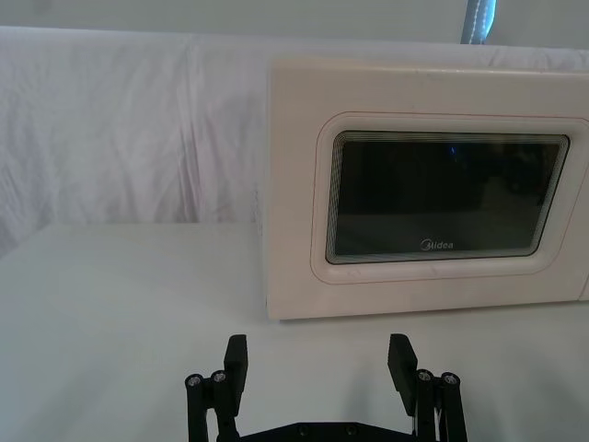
**Figure out the depth difference between the spot at pixel [391, 247] and the closer spot at pixel [340, 112]
Answer in mm.**
Approx. 68 millimetres

**Tell me the distance from the viewpoint to the spot at pixel [234, 174]. Answer in mm.**
Approx. 667 millimetres

**So which is further, the spot at pixel [344, 341] or the spot at pixel [344, 47]?**
The spot at pixel [344, 47]

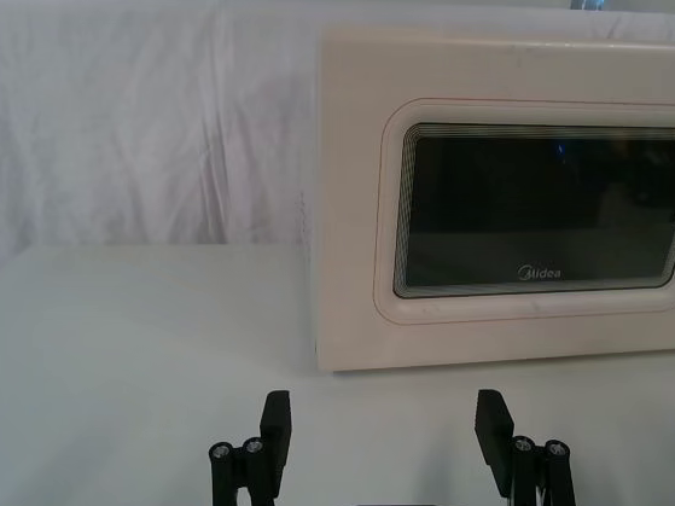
**Figure out the depth difference between the spot at pixel [58, 274] and the closer spot at pixel [562, 294]
Answer in mm.**
Approx. 174 millimetres

**Tell me the distance from the viewpoint to the spot at pixel [367, 319]. Answer in mm.**
Approx. 344 millimetres

**So which is further, the spot at pixel [384, 417] or the spot at pixel [564, 13]?**
The spot at pixel [564, 13]

